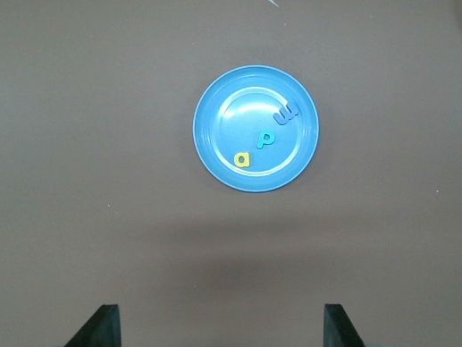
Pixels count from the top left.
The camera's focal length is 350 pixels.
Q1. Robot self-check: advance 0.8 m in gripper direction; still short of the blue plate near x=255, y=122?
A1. no

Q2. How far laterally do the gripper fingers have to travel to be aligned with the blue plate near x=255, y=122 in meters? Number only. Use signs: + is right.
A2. +0.026

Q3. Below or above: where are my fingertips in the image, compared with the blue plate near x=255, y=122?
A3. below

